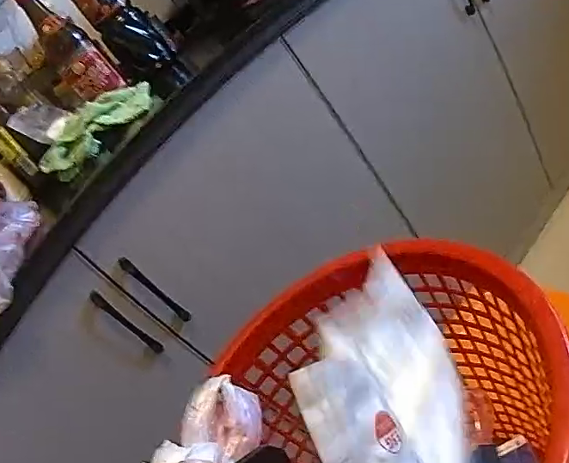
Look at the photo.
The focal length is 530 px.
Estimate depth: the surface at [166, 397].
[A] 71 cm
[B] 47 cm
[A]
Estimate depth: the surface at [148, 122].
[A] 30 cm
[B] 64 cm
[B]
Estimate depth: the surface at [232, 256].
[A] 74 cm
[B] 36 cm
[A]
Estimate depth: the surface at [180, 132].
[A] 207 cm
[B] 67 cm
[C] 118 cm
[B]
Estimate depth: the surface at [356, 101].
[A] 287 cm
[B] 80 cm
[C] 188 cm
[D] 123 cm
[B]
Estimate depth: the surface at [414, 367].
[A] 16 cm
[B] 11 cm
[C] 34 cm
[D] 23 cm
[B]
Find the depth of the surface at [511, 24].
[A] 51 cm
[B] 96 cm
[B]
